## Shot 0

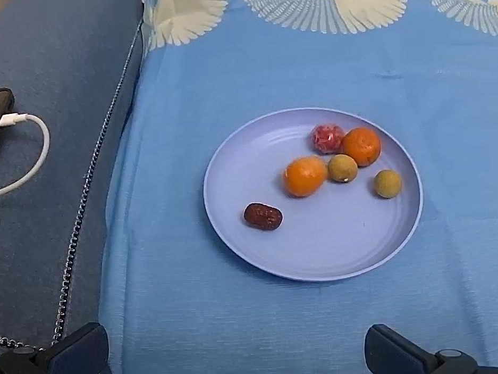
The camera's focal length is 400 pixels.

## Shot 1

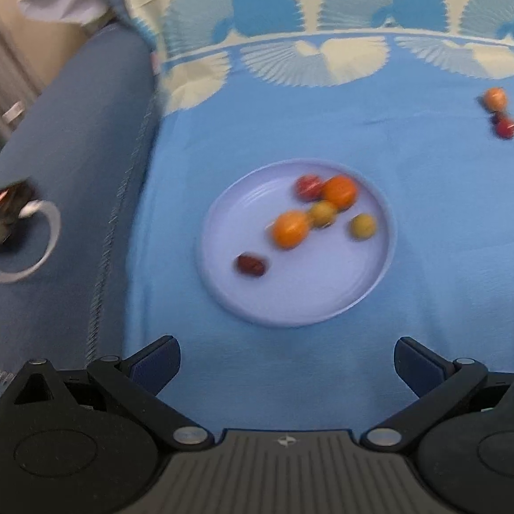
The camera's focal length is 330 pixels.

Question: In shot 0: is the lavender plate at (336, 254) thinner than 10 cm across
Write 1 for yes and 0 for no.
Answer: 0

